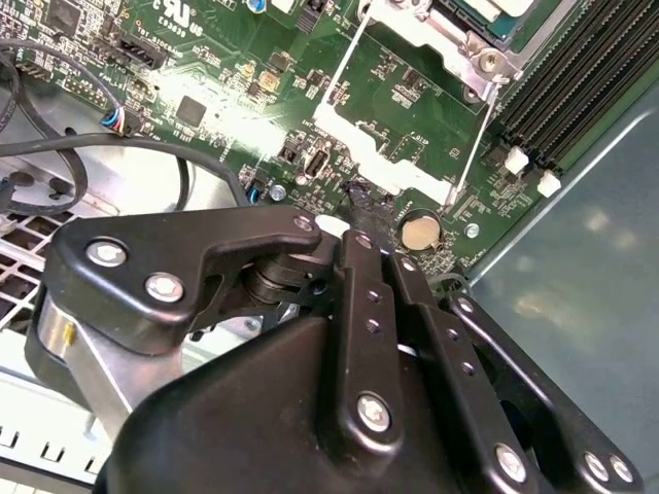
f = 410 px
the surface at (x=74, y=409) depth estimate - 160 mm.
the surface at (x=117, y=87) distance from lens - 176 mm.
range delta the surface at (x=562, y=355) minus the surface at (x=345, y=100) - 67 mm.
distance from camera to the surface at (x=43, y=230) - 195 mm.
